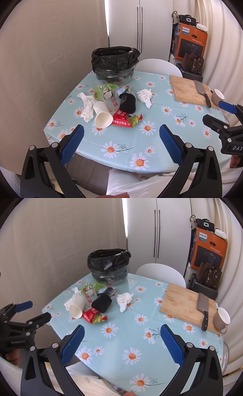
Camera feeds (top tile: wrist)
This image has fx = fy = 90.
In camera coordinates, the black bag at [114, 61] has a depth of 16 in.
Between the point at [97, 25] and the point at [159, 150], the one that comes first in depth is the point at [159, 150].
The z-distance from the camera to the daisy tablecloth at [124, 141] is 12 in.
